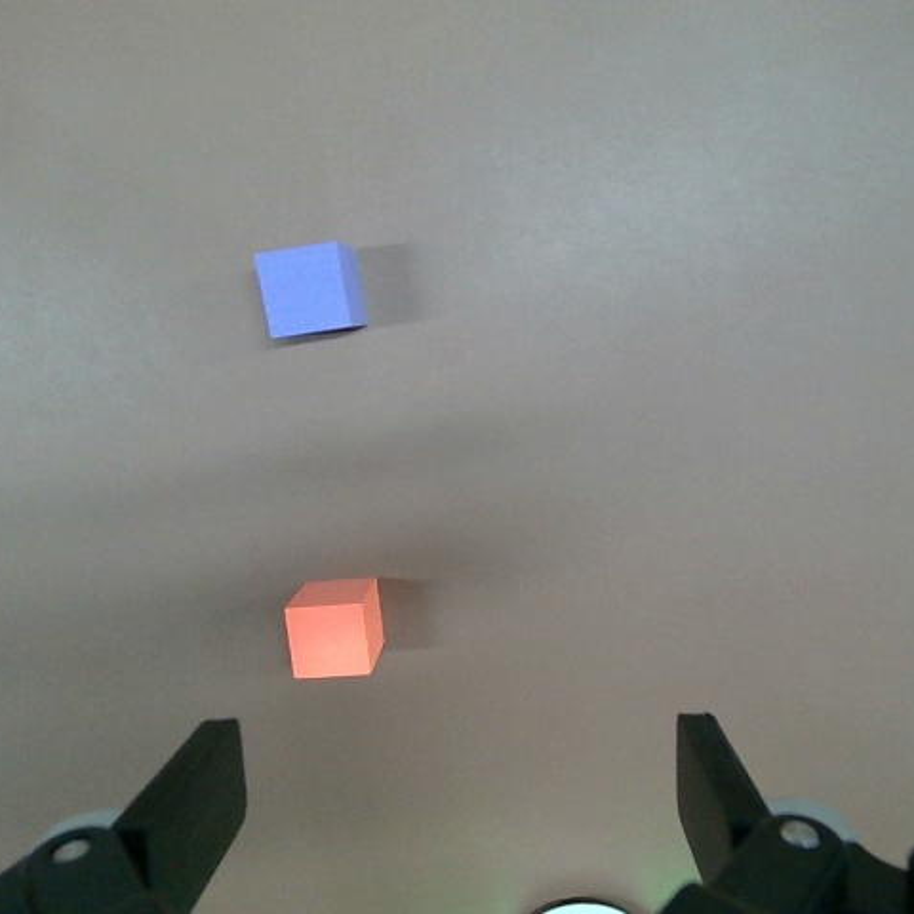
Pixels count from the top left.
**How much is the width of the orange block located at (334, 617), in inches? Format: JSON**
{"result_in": 2.9}

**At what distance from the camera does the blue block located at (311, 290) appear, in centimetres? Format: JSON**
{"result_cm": 52.1}

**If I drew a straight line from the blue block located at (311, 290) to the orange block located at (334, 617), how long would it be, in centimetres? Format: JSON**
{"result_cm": 24.8}

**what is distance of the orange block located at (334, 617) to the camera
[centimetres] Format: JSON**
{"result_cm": 57.2}

